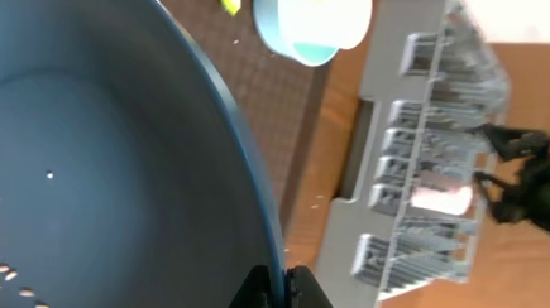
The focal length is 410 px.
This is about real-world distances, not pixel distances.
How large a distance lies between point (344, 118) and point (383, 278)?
22.1 centimetres

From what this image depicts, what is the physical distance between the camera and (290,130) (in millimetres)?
483

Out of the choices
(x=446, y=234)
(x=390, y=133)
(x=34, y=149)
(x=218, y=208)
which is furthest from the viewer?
(x=446, y=234)

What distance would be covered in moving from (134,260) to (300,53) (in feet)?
0.998

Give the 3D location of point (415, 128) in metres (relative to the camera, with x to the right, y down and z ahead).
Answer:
(0.184, -0.034, 0.540)

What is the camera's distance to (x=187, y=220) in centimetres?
13.3

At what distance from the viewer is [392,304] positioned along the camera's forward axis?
85.0cm

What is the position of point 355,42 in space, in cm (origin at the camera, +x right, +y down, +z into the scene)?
(7.8, -10.9, 39.6)

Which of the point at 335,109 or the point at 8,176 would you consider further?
the point at 335,109

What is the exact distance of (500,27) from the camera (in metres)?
0.934

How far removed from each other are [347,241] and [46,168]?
0.479m

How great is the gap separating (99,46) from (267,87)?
32.2 cm

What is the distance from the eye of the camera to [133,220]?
14.3 centimetres

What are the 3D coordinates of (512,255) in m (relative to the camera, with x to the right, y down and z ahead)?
(0.515, 0.220, 0.891)

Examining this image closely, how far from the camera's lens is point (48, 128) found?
5.61 inches

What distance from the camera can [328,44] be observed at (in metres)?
0.389

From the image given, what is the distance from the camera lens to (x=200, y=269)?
0.133m

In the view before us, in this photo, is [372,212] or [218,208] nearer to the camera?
[218,208]

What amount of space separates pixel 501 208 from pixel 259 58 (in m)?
0.393

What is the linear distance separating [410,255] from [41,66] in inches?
30.79

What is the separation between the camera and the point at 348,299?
1.841 ft

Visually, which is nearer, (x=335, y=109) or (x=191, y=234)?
(x=191, y=234)

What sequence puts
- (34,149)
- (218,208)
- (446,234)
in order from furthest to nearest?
(446,234)
(34,149)
(218,208)
